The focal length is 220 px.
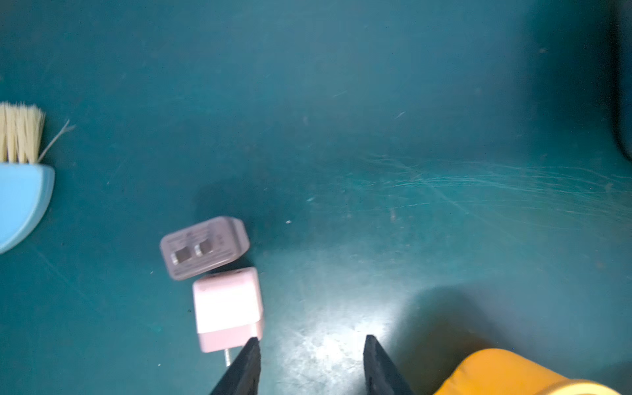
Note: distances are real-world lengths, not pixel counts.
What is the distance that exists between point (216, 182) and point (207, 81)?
0.073m

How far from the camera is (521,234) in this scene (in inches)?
7.59

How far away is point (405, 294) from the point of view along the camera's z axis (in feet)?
0.599

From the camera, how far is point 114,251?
0.162m

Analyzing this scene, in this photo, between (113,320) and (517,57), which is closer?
(113,320)

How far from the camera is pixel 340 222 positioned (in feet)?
0.582

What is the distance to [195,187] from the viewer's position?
167mm

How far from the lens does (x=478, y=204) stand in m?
0.189

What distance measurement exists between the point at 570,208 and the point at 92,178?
393 mm

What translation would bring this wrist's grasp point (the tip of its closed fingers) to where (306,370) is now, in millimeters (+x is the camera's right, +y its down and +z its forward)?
(-5, 69, 80)

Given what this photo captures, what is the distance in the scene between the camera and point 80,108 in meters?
0.160

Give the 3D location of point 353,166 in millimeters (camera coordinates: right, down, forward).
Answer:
(33, -32, 178)

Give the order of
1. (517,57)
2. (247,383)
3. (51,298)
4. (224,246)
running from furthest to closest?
(517,57) > (51,298) > (224,246) > (247,383)

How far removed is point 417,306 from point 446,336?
0.036 metres

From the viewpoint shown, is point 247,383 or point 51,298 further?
point 51,298

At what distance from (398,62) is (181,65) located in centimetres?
17.1

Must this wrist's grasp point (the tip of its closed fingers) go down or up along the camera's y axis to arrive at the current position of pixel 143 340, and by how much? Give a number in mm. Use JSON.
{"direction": "down", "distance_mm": 40}

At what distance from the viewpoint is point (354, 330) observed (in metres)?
0.179

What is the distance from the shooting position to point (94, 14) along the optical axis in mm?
161

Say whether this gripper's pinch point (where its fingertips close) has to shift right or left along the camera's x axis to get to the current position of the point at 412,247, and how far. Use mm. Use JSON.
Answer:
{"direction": "right", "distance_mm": 82}

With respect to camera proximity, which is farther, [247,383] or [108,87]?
[108,87]

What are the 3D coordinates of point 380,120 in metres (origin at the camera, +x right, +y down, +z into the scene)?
(0.056, -0.068, 0.181)

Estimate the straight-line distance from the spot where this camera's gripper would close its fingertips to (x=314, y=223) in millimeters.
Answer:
90

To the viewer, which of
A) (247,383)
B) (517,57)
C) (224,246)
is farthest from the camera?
(517,57)

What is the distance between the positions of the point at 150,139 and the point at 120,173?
3.2cm

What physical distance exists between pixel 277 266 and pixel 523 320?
21.9 centimetres

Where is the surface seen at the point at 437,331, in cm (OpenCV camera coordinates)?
(10.5, 9.6, 18.6)
